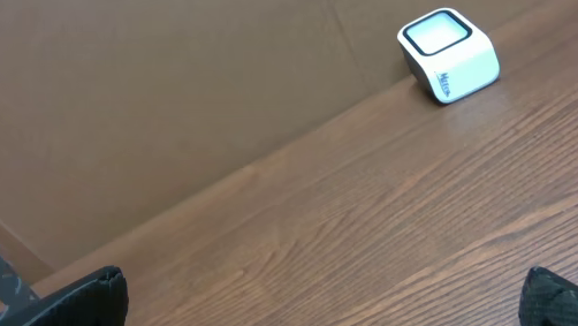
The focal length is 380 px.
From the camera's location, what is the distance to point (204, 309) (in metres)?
0.393

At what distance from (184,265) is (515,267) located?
1.226 feet

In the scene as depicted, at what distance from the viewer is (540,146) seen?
0.332 m

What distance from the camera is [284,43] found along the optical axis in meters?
0.583

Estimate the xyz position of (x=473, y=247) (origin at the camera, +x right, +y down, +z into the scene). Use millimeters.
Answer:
(146, 66, 285)

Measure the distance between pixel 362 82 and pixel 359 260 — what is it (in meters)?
0.366

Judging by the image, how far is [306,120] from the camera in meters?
0.638

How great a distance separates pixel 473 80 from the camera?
45.8cm

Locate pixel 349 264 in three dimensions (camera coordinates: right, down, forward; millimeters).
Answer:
(55, 92, 339)

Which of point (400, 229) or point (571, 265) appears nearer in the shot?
point (571, 265)

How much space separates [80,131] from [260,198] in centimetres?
31.9

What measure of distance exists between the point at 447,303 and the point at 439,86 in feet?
0.969

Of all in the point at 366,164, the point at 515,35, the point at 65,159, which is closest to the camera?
the point at 366,164

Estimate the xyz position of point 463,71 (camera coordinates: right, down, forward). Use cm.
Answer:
(22.1, -11.5, 45.5)

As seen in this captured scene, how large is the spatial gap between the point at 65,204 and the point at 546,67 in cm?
75.2

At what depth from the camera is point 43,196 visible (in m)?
0.650

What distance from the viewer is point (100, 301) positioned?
9.1cm

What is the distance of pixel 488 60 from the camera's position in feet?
1.473

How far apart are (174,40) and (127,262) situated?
0.334m

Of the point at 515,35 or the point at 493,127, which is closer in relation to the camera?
the point at 493,127

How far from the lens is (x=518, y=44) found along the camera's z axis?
510 millimetres

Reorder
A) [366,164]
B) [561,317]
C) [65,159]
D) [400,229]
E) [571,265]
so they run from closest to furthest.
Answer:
[561,317]
[571,265]
[400,229]
[366,164]
[65,159]
